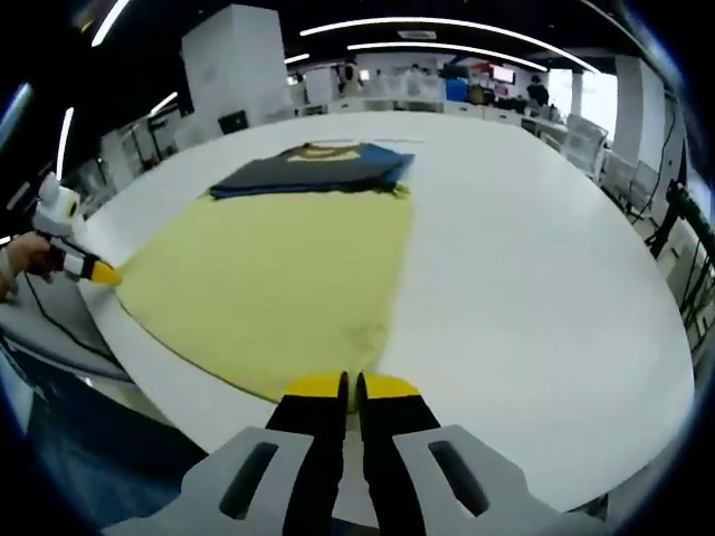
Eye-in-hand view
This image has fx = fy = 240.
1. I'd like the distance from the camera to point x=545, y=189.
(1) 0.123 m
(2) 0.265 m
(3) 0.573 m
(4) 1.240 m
(2)
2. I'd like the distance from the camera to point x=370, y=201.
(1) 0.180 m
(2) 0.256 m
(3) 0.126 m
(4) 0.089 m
(2)
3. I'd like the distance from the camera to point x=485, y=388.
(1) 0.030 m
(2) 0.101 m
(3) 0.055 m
(2)
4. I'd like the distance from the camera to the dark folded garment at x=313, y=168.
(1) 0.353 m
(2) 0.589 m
(1)
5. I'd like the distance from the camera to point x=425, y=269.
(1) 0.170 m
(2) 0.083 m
(1)
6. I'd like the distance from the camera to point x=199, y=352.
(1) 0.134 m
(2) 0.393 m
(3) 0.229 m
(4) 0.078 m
(1)
